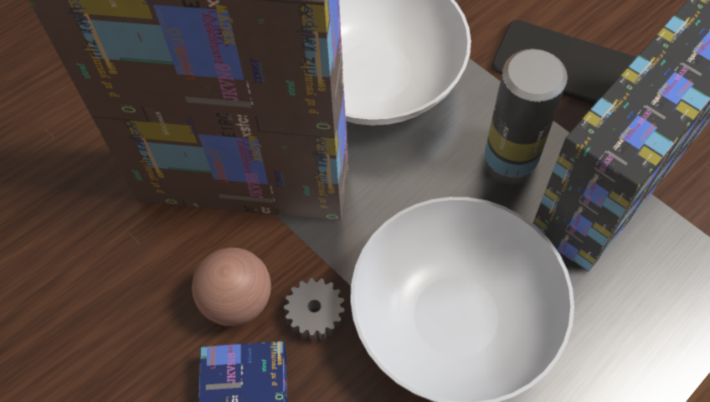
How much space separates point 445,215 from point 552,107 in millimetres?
131

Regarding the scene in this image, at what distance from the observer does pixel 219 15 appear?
20.76 inches

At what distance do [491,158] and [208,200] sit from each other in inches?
10.56

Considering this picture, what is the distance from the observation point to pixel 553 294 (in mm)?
695

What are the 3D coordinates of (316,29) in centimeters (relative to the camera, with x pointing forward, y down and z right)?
(52.9, -11.0, -2.5)

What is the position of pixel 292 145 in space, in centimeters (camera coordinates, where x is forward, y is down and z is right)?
(65.9, -4.5, -5.0)

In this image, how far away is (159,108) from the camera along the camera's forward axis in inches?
24.92

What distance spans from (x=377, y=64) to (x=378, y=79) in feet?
0.066

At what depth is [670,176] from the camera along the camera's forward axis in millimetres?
785

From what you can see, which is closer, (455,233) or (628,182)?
(628,182)

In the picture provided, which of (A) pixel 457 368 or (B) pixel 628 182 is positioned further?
(A) pixel 457 368

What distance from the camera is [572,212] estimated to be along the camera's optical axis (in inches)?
27.00

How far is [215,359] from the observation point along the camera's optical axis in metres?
0.680

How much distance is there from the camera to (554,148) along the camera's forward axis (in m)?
0.801

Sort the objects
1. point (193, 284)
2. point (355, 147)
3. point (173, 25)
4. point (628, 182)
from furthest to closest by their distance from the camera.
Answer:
point (355, 147), point (193, 284), point (628, 182), point (173, 25)

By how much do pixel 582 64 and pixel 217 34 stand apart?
1.433ft

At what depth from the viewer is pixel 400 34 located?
0.862 meters
